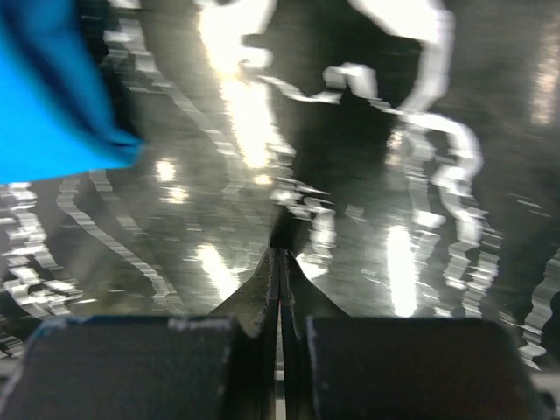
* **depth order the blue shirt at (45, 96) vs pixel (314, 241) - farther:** pixel (314, 241)
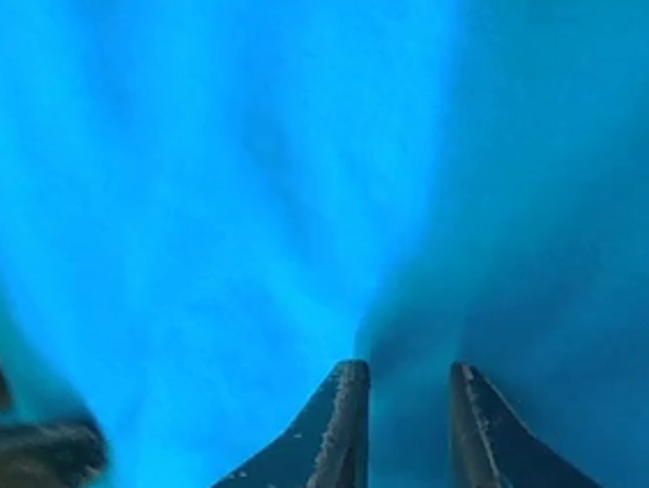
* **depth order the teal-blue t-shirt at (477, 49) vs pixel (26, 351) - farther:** pixel (26, 351)
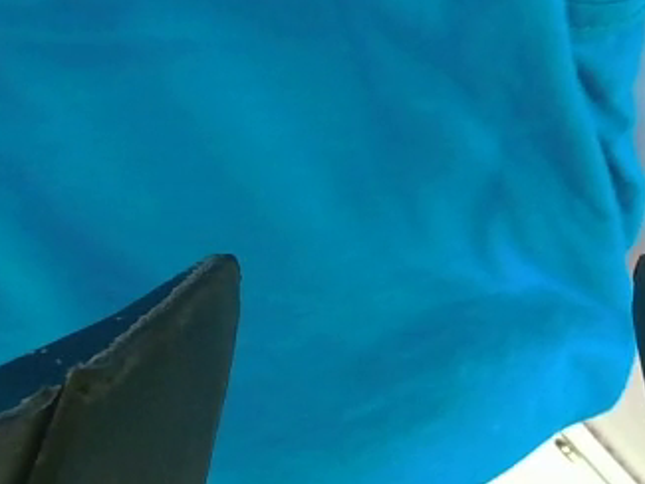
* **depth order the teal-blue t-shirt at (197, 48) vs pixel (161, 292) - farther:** the teal-blue t-shirt at (197, 48)
